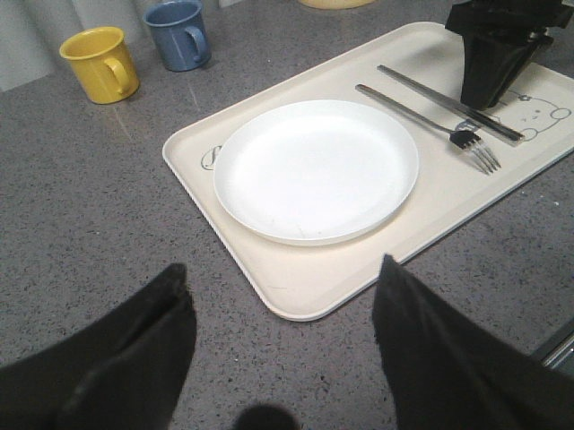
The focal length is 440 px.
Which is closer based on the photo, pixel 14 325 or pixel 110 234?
pixel 14 325

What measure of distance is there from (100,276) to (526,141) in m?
0.388

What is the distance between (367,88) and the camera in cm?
49.0

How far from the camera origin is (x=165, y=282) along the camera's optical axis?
9.6 cm

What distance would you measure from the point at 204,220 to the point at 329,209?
11.1 centimetres

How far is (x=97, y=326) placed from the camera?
0.079 meters

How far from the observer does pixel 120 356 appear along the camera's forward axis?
7.3 cm

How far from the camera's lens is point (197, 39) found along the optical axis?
0.540m

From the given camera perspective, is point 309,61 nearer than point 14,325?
No

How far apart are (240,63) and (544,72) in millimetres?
351

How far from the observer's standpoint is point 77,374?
0.066 meters

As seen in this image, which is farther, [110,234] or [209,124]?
[209,124]

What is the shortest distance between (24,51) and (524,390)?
0.704 m

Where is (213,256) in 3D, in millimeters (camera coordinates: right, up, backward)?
(-61, -50, -360)

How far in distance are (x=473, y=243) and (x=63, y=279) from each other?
0.329m

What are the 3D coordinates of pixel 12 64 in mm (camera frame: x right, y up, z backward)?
(-376, 178, -604)

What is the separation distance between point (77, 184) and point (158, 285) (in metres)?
0.401

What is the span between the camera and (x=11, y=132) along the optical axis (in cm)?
53.8

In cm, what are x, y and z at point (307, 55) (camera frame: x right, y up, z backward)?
(2.5, 18.0, -56.6)

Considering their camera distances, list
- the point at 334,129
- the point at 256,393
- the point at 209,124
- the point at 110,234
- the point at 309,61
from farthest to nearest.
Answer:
1. the point at 309,61
2. the point at 209,124
3. the point at 334,129
4. the point at 110,234
5. the point at 256,393

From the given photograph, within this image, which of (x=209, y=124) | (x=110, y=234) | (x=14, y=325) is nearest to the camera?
(x=14, y=325)

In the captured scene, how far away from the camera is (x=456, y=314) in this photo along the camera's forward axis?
0.283 ft

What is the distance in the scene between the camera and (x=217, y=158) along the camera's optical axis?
41.5cm
